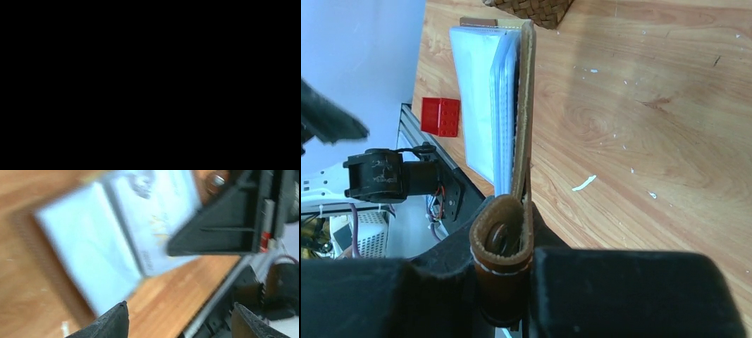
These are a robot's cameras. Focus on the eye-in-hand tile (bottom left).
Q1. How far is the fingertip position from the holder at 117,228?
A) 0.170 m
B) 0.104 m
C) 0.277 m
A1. B) 0.104 m

